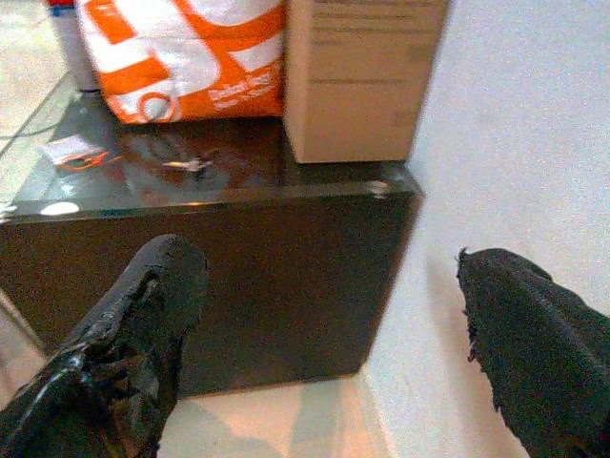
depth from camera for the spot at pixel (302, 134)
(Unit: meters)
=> 0.527
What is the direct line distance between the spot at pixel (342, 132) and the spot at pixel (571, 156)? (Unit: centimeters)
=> 29.1
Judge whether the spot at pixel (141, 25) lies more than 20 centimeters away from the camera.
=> yes
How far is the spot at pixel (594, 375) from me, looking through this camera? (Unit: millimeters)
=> 60
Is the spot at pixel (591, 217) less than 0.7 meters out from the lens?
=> yes
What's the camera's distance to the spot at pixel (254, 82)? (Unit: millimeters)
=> 596
